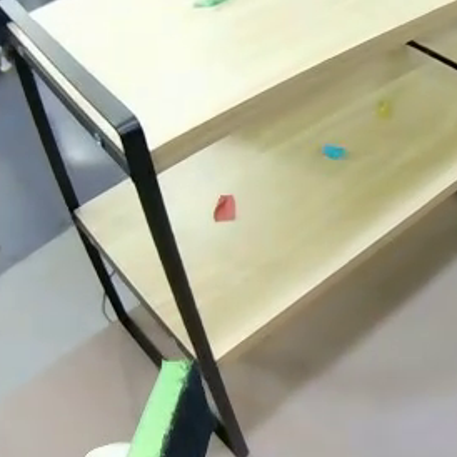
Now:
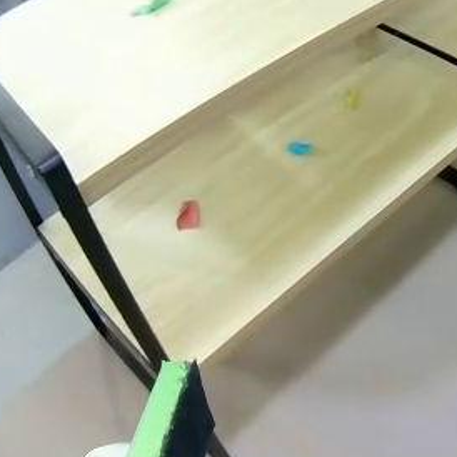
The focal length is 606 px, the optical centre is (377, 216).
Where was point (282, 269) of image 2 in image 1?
[315, 264]
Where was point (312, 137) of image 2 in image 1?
[346, 142]
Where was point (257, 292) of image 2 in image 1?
[290, 284]
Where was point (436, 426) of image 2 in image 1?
[450, 430]
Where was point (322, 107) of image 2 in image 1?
[355, 116]
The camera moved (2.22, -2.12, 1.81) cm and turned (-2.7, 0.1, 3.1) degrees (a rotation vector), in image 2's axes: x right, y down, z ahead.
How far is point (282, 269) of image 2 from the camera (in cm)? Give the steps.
In image 1: (315, 264)
Lens distortion: small
With the camera's turn undone = (315, 264) rotated by (2.7, -0.1, -3.1) degrees = (316, 239)
Disparity in x = 316 - 282 = 34 px
Pixels from centre = 316 - 377 = -61 px
Depth = (focal length × move right - pixels from centre × move ahead) / disparity = (606 × 2.22 - (-61) × 1.81) / 34 = (1345.32 - (-110.41)) / 34 = 1455.73 / 34 = 42.8 cm
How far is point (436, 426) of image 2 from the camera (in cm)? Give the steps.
In image 1: (450, 430)
Lens distortion: too large to triangulate
Depth by eye ≈ 51.3 cm
